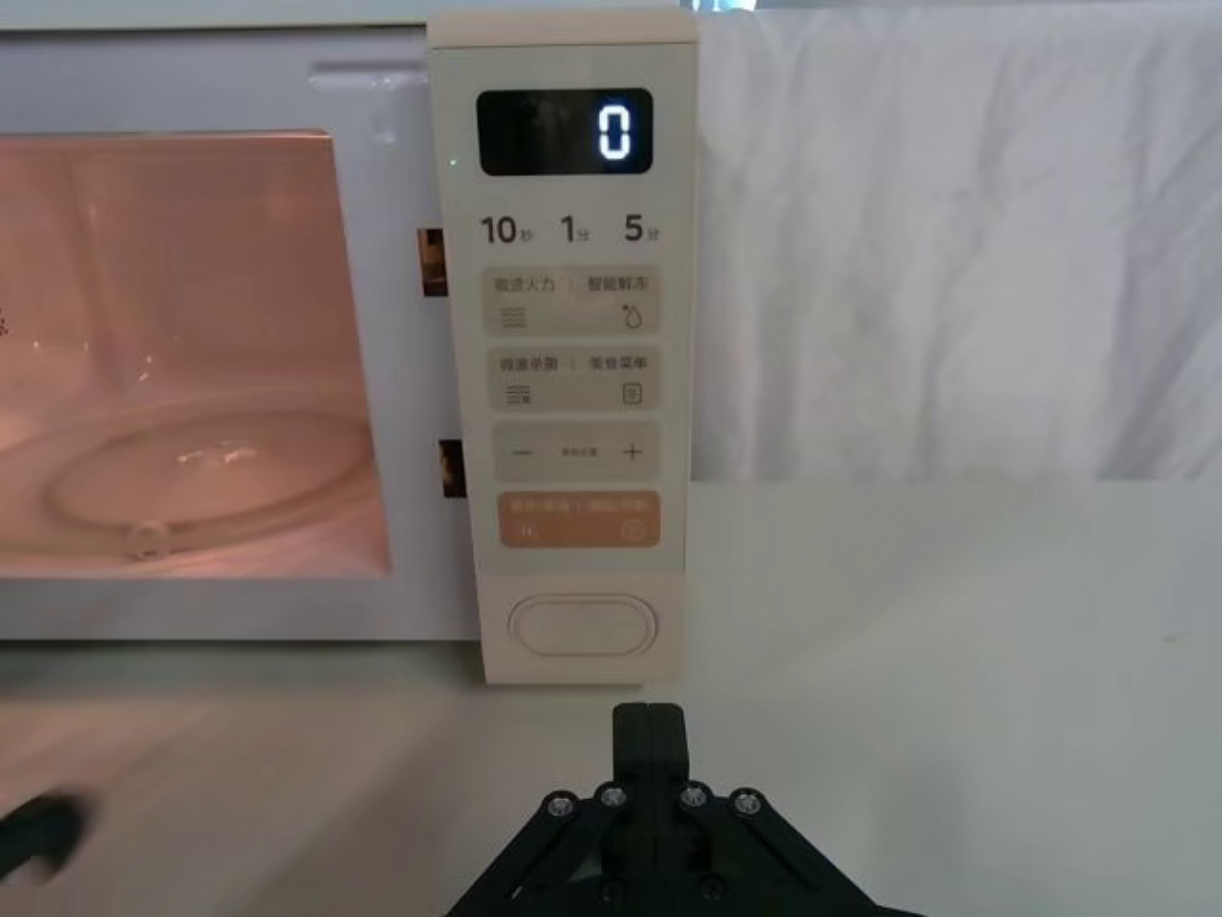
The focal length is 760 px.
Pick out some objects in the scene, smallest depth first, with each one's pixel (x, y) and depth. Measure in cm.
- white curtain: [940, 241]; 52.4 cm
- white microwave oven: [231, 383]; 55.5 cm

